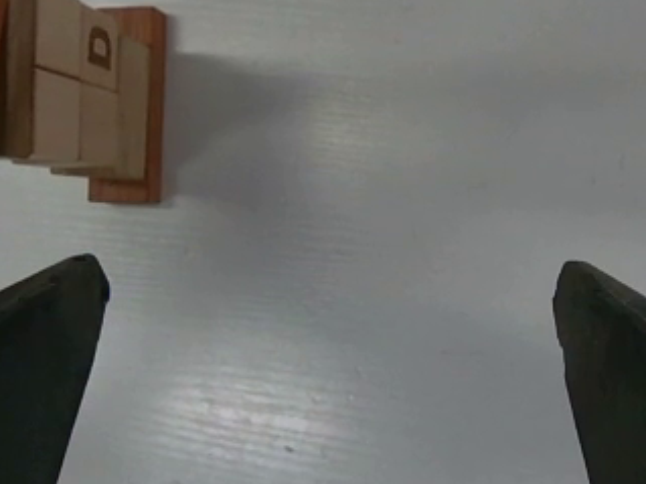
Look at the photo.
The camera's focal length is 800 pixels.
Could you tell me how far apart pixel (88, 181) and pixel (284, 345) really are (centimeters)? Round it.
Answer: Straight line: 12 centimeters.
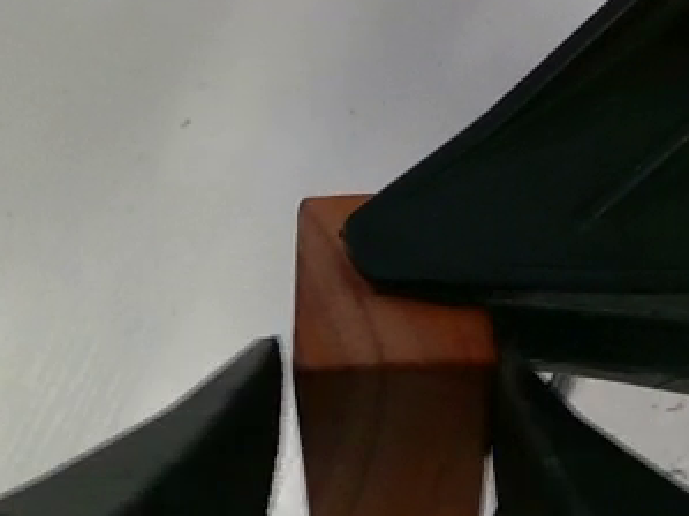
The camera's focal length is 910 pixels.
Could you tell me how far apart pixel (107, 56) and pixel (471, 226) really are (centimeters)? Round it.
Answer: Straight line: 26 centimeters.
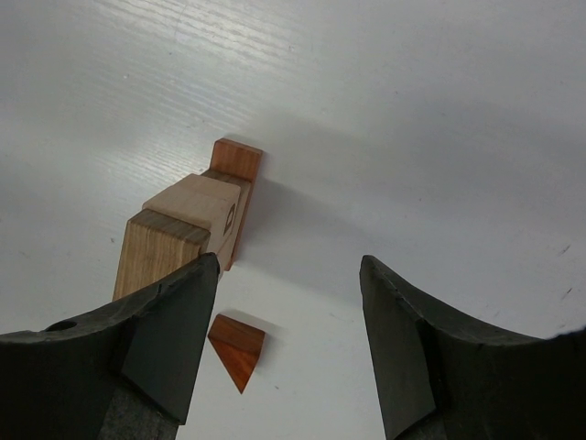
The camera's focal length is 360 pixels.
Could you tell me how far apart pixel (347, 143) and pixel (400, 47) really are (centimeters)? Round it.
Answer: Straight line: 7 centimeters.
